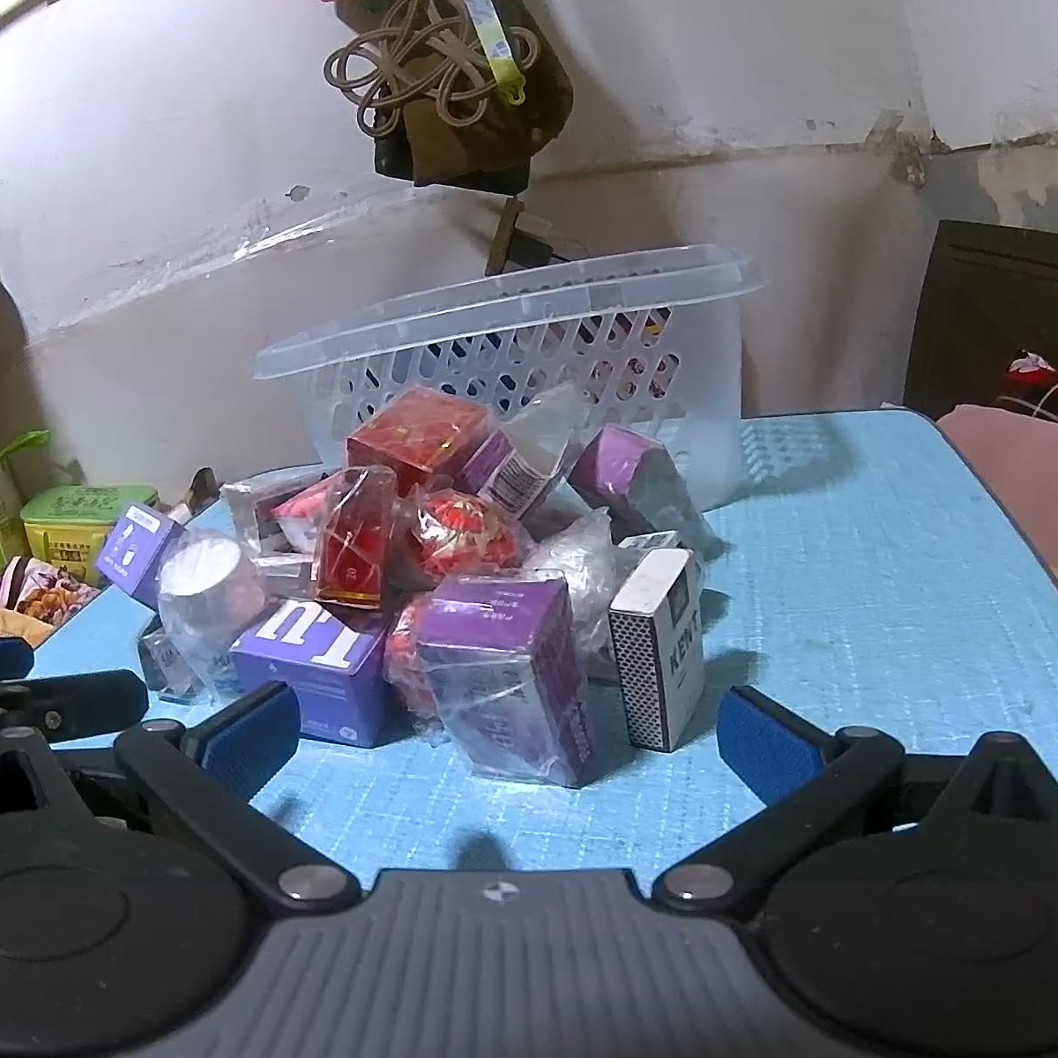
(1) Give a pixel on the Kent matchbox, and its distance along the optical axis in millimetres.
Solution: column 656, row 646, 179 mm
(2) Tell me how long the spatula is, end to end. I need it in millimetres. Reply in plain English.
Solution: I'd need a view that shows the spatula, and this one doesn't.
